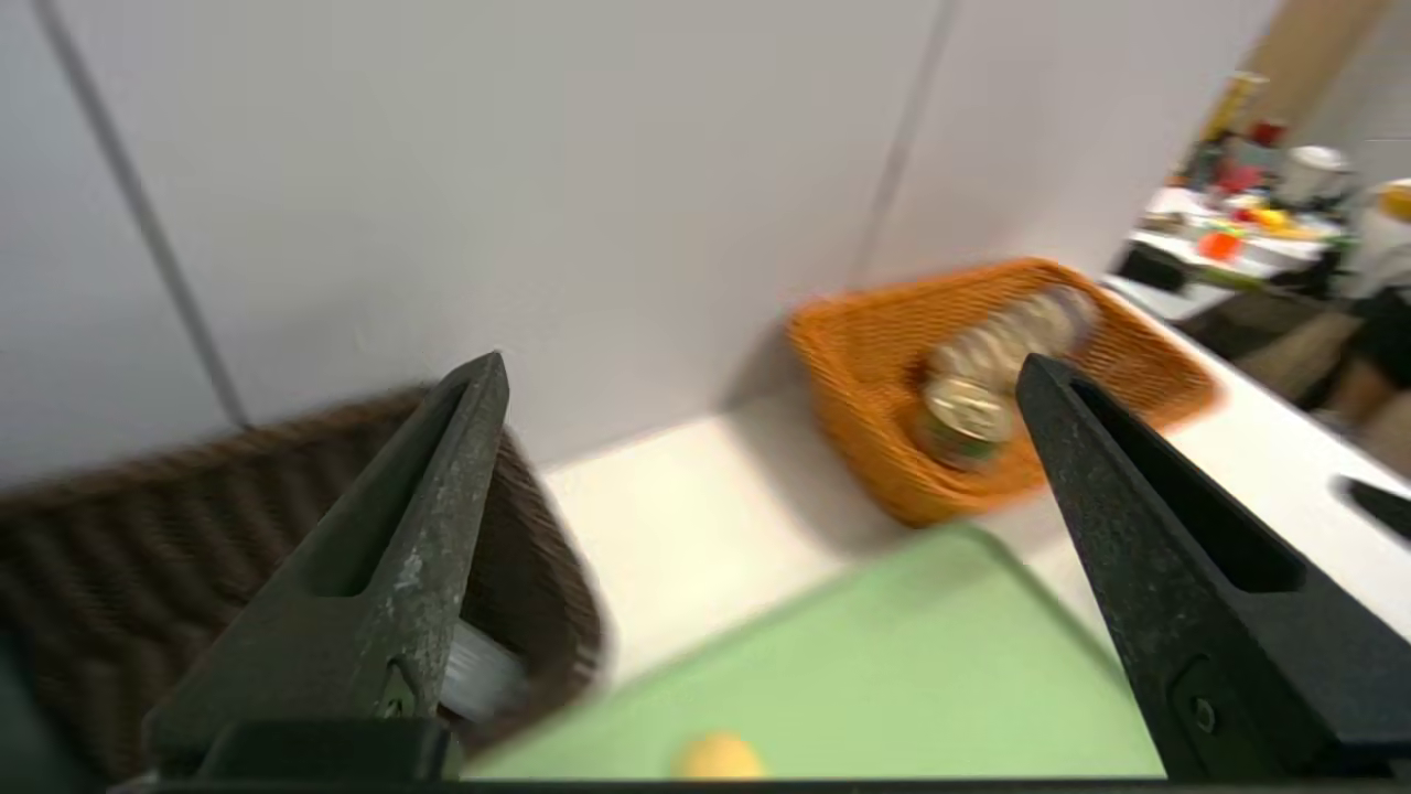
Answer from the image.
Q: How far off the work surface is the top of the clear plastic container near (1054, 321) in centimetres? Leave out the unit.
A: 7.8
